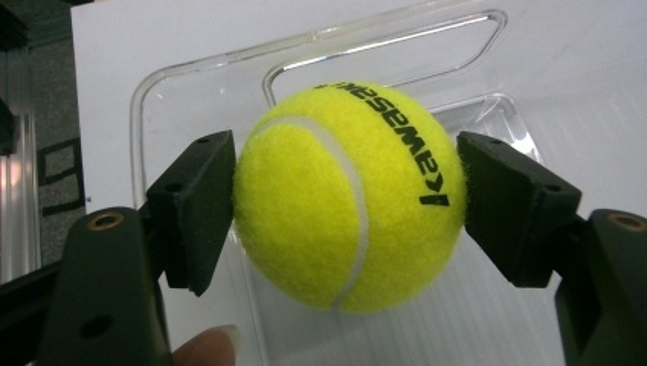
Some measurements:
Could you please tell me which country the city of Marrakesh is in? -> Marrakesh is in Morocco.
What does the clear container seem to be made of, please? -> Transparent plastic.
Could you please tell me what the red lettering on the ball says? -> The lettering is black; it says Kawasaki.
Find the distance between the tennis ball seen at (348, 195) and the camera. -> The camera is 0.063 metres from the tennis ball seen at (348, 195).
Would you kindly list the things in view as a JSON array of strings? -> ["tennis ball", "black gripper jaws", "clear plastic container", "white surface", "fingertip"]
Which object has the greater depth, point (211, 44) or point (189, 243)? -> Farther: point (211, 44)
